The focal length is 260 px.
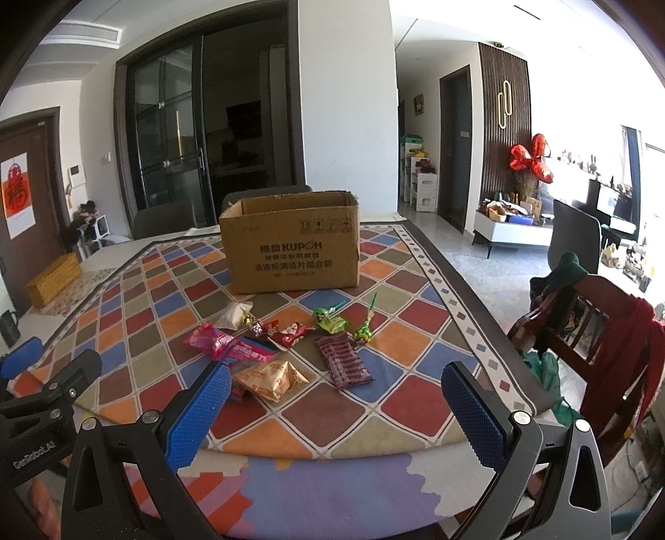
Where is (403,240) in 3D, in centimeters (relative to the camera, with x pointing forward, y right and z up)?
(66.0, 18.0, 12.1)

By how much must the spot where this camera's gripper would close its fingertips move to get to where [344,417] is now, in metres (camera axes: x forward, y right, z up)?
(0.111, 0.008, -0.099)

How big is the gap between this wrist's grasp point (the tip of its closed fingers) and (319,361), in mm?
199

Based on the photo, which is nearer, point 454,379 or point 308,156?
point 454,379

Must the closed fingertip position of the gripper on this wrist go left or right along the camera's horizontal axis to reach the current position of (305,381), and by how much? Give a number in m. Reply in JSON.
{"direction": "left", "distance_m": 0.035}

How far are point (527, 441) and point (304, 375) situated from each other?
27.4 cm

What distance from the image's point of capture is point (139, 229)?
0.946 m

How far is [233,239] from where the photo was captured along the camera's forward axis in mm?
396

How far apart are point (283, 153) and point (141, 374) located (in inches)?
65.52

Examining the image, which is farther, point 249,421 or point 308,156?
point 308,156

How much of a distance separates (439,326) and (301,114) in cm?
149.5

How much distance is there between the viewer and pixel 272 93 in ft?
4.455

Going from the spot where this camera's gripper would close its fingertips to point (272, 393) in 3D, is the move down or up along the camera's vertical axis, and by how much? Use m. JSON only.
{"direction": "down", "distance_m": 0.068}

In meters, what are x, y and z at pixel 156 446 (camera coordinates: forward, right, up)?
(0.047, -0.050, -0.044)

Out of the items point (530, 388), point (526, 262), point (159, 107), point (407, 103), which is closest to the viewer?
point (530, 388)

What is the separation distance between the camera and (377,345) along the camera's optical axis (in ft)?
1.106

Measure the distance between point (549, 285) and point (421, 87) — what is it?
4.219 meters

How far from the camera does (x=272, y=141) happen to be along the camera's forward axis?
157.2 cm

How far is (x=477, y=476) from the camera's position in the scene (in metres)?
0.164

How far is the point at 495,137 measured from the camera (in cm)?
190.1

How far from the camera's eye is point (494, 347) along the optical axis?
0.308 m

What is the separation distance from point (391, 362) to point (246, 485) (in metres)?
0.222

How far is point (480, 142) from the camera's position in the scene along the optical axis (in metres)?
2.018

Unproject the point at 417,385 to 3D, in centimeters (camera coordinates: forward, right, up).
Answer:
(27.0, 9.3, -11.4)

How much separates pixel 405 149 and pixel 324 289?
160.01 inches

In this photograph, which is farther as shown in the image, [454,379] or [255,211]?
[255,211]

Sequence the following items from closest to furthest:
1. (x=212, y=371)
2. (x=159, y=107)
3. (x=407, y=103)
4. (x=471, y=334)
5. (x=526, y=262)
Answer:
(x=212, y=371) < (x=471, y=334) < (x=159, y=107) < (x=526, y=262) < (x=407, y=103)
